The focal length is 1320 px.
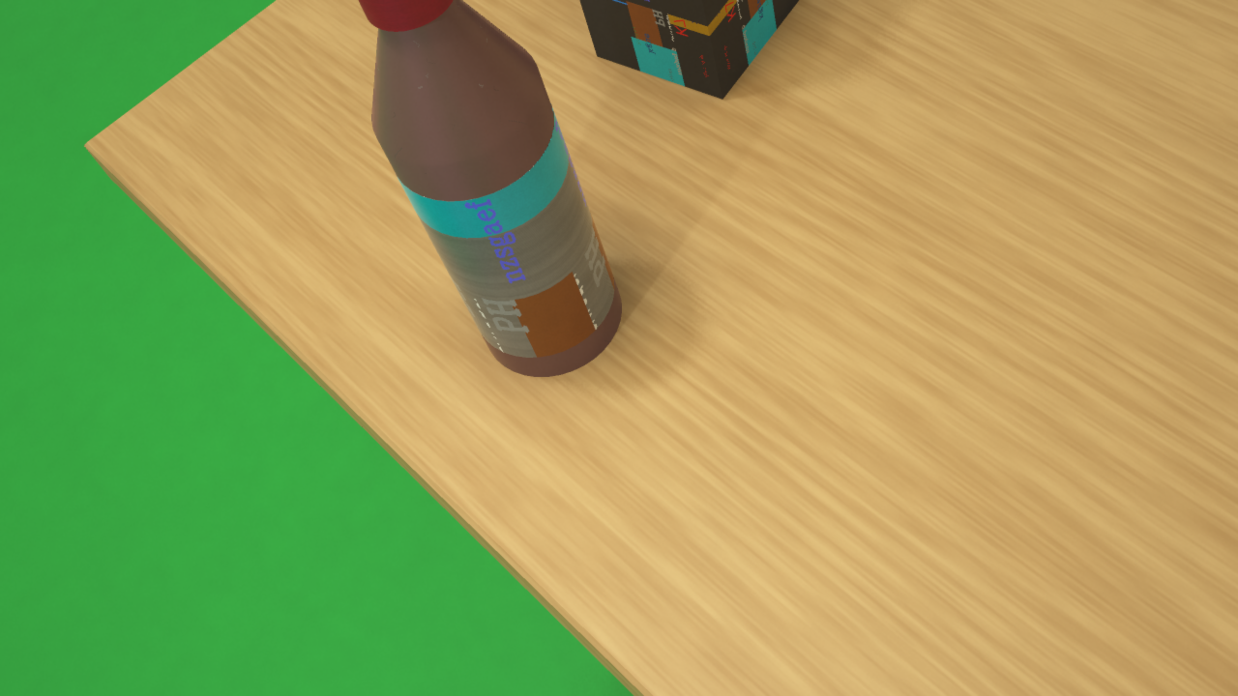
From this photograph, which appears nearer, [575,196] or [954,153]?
[575,196]

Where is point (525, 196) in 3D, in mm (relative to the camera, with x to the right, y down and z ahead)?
(-32, -52, 450)

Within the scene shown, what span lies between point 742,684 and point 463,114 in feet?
0.695

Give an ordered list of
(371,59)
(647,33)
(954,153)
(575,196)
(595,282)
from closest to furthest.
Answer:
1. (575,196)
2. (595,282)
3. (954,153)
4. (647,33)
5. (371,59)

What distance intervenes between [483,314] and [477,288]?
20mm

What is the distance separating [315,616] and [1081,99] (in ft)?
4.033

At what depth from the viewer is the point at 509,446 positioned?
52.0 centimetres

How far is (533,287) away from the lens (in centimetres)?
48.6

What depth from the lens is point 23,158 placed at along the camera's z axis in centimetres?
214.4

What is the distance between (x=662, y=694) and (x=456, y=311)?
0.636ft

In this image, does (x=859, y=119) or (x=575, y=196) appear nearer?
(x=575, y=196)

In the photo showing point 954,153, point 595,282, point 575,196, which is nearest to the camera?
point 575,196

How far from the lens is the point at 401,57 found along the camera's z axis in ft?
1.345

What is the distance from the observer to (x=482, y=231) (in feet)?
1.497

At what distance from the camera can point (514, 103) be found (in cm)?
42.7

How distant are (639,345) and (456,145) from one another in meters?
0.141

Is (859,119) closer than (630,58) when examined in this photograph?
Yes

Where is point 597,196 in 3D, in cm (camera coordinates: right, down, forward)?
(-1.0, -6.7, 58.2)

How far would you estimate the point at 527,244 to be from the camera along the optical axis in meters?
0.467

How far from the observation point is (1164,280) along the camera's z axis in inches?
19.63

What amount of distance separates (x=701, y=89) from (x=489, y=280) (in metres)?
0.174

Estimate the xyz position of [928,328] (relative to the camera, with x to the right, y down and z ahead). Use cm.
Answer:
(12.0, -0.8, 50.9)

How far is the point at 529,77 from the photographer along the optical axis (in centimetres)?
43.4
